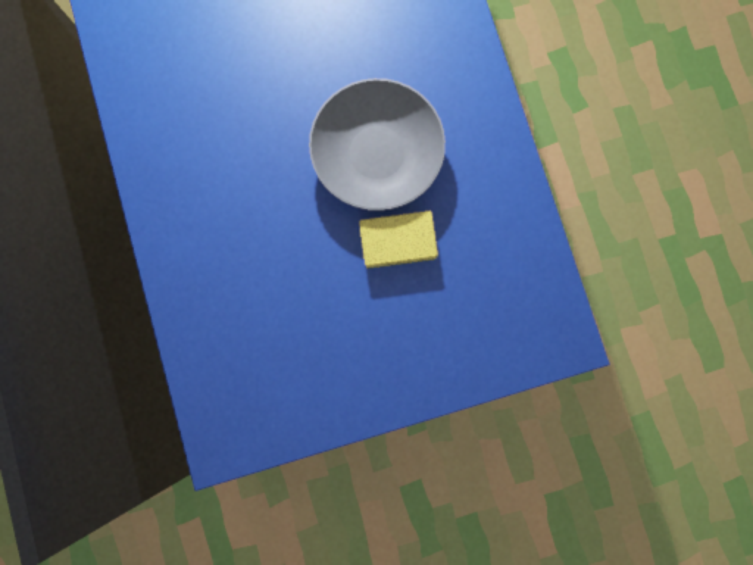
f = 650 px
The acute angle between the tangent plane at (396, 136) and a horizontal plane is 2 deg.
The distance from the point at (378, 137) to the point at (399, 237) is 6 in.
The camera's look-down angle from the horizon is 83 deg.
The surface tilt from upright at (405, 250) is 90 deg.
